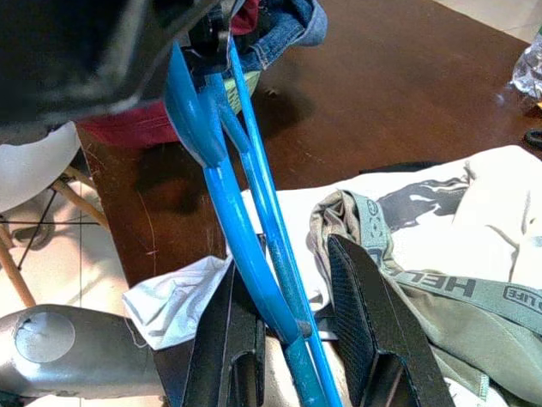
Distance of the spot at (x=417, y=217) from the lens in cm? The camera sees the spot at (x=417, y=217) at a depth of 27.7cm.
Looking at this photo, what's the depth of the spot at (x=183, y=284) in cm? The picture puts the spot at (x=183, y=284) at a depth of 27.2cm.
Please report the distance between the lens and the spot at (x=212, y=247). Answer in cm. The z-distance from the camera to the spot at (x=212, y=247) is 31.3cm.
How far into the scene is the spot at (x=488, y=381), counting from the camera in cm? Relative to the camera, the spot at (x=488, y=381) sits at a depth of 19.0cm.
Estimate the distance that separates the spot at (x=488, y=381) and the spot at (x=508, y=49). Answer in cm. The Euclidean distance from the spot at (x=488, y=381) to the spot at (x=508, y=49) measures 51.1cm.
